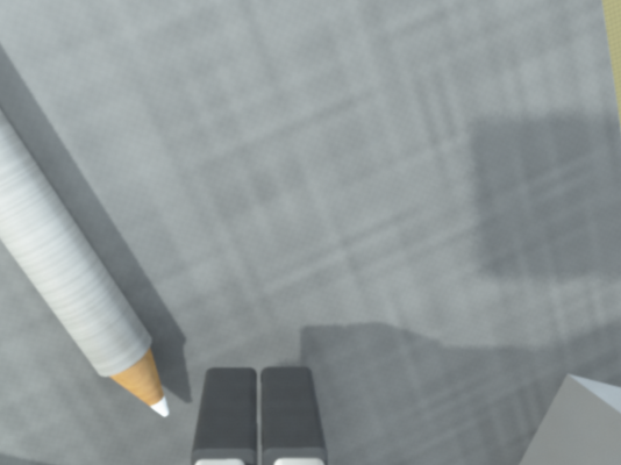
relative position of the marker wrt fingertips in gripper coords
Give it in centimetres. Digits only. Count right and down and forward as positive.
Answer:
[-5, -4, +1]
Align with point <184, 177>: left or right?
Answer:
left
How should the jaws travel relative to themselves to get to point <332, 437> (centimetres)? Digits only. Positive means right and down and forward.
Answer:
[+2, +4, +4]
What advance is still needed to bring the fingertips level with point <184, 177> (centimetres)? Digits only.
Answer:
3
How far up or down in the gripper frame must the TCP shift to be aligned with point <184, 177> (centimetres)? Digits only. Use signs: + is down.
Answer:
-4
